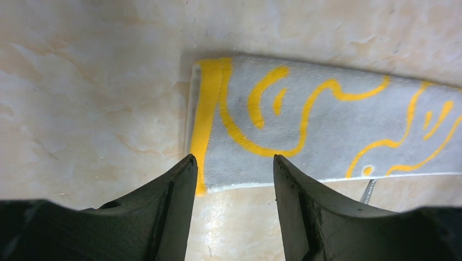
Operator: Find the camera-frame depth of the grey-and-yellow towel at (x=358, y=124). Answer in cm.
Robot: 23.9
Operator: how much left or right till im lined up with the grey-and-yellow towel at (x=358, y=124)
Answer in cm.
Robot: right by 12.7
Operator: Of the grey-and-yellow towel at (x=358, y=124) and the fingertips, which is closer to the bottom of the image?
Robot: the fingertips
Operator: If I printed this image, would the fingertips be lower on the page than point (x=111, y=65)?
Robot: yes
